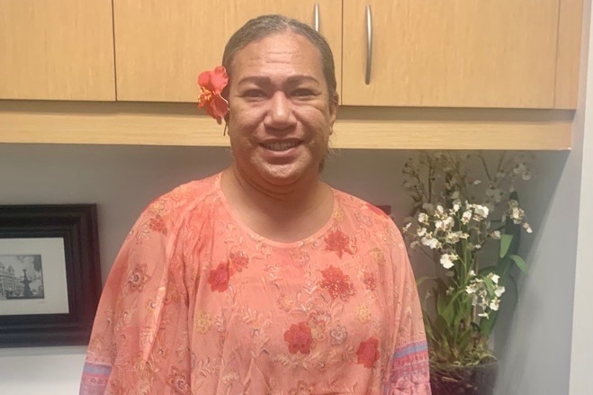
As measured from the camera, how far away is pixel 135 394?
0.85 m

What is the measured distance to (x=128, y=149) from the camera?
139 centimetres

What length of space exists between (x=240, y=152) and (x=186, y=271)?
20cm

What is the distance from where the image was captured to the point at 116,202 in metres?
1.40

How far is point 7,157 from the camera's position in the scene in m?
1.36

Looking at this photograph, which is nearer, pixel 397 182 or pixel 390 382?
pixel 390 382

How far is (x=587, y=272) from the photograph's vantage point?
1146 millimetres

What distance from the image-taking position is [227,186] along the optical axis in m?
0.96

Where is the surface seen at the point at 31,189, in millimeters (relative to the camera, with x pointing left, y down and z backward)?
(632, -19, -1368)

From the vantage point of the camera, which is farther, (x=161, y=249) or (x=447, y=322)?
(x=447, y=322)

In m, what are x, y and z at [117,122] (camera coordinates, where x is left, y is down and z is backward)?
(0.34, -0.14, -1.08)

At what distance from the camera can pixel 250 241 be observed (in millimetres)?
922

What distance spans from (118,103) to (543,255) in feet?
3.17

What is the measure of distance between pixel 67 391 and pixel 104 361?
606 mm

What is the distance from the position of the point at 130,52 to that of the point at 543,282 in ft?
3.29

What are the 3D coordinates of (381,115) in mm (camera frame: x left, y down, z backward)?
(-164, -159, -1117)

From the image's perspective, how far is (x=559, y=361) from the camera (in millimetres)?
1216

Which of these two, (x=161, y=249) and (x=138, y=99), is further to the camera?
(x=138, y=99)

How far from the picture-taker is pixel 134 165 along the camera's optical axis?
1.39 meters

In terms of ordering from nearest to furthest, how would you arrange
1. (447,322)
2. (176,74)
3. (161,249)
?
(161,249), (176,74), (447,322)

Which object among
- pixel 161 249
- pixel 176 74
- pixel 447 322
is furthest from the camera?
pixel 447 322

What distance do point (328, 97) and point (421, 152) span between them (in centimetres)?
52

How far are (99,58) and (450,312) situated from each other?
0.93 metres
